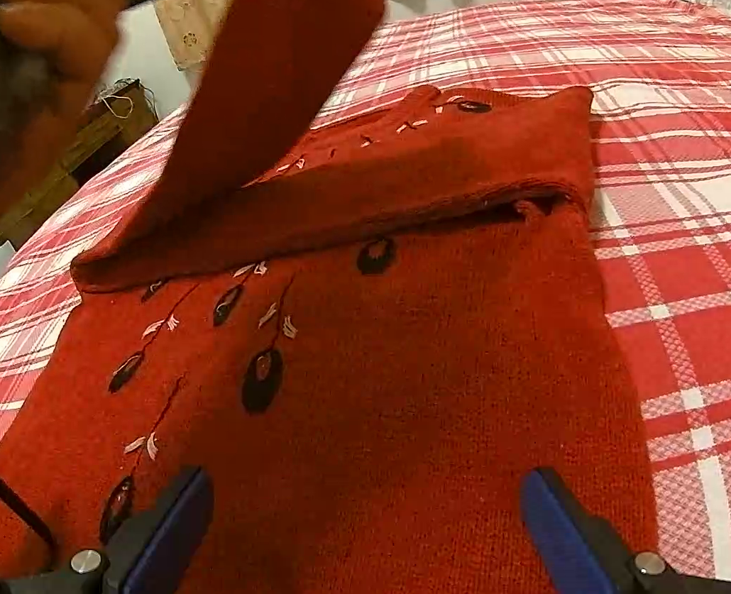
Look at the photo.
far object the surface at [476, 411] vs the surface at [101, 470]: the surface at [101, 470]
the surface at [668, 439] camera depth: 3.7 inches
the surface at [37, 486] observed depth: 6.3 inches
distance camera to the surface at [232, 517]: 4.8 inches
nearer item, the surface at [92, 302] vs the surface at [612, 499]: the surface at [612, 499]
